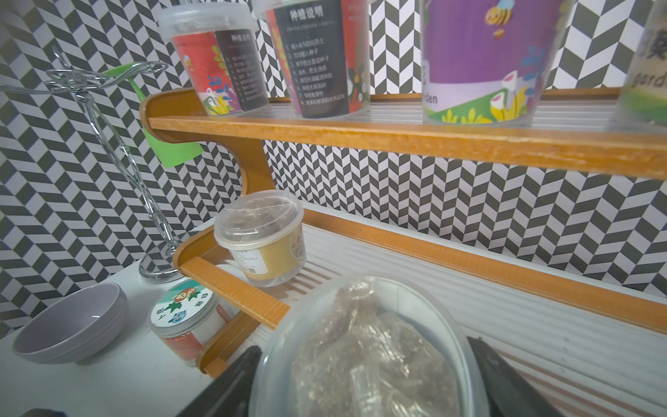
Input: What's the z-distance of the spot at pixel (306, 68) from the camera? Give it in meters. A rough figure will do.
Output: The spot at pixel (306, 68) sits about 0.13 meters away.
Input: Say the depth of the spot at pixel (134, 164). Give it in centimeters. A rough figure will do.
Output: The spot at pixel (134, 164) sits about 44 centimeters away.
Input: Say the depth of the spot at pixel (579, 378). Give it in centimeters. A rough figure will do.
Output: I'd say 27 centimeters.
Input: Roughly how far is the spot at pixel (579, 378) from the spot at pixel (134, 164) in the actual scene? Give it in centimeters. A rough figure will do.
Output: The distance is about 74 centimeters.
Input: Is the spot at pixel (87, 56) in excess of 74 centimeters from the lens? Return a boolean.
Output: False
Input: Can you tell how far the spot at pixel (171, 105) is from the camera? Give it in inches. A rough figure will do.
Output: The camera is 9 inches from the spot at pixel (171, 105).
